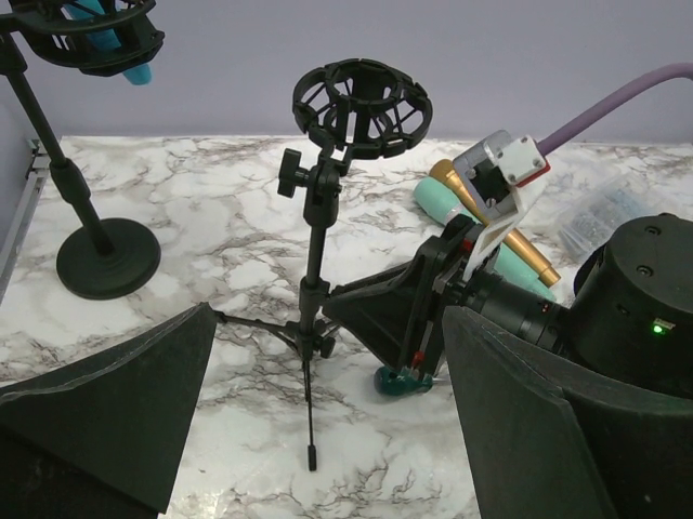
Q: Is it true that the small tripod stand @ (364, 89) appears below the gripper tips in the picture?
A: no
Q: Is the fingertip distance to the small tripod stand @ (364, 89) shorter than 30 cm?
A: yes
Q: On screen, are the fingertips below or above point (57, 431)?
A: above
